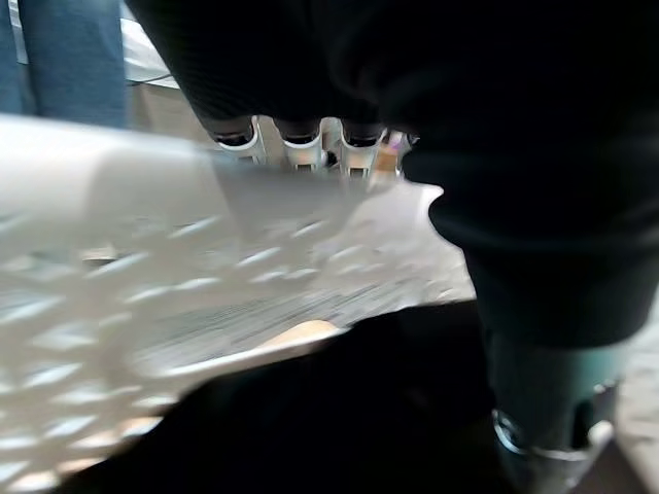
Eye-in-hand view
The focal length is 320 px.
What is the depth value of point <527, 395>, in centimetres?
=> roughly 7.5 centimetres
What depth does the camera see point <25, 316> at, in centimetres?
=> roughly 8.4 centimetres
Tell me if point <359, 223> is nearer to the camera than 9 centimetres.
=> nope
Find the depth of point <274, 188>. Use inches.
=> roughly 4.2 inches
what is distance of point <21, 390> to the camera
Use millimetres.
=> roughly 82 millimetres
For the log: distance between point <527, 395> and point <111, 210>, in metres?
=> roughly 0.120 metres
